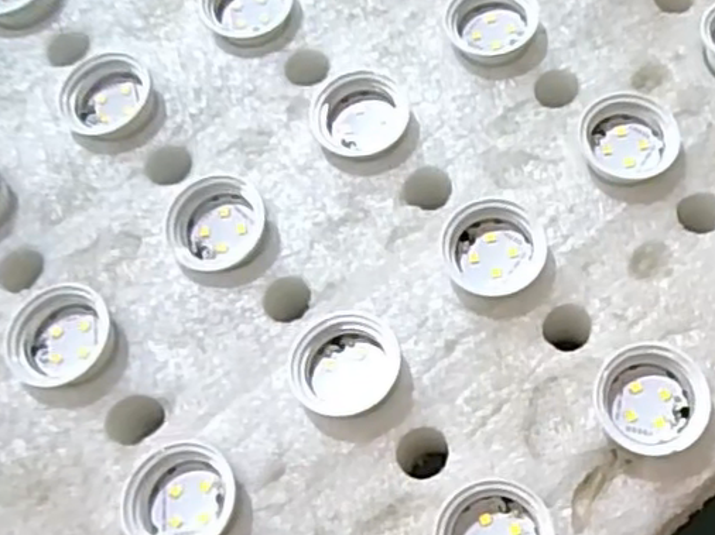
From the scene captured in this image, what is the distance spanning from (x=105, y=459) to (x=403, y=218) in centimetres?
12.3

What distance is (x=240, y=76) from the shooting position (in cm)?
33.8

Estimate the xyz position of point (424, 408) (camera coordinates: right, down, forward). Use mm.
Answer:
(22, 45, 270)

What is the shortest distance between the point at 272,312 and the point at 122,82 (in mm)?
114

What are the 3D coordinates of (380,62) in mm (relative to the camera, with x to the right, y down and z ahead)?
(10, -76, 330)

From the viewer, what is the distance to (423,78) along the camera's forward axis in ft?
1.062

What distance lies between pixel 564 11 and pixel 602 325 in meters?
0.128

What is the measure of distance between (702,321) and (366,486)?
119 mm

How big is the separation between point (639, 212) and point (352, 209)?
9.9 centimetres

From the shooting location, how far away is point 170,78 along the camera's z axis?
1.122 ft

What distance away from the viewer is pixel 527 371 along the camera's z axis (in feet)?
0.878

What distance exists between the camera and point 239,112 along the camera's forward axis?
0.331 m

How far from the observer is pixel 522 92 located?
12.38 inches

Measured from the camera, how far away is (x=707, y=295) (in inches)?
10.52

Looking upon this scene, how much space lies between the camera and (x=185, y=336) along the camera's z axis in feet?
0.969

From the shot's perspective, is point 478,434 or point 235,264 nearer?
point 478,434

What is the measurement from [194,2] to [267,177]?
0.087 meters

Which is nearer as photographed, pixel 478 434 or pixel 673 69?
pixel 478 434

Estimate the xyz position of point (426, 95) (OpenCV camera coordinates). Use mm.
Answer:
(26, -62, 319)

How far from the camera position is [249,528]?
26.4cm
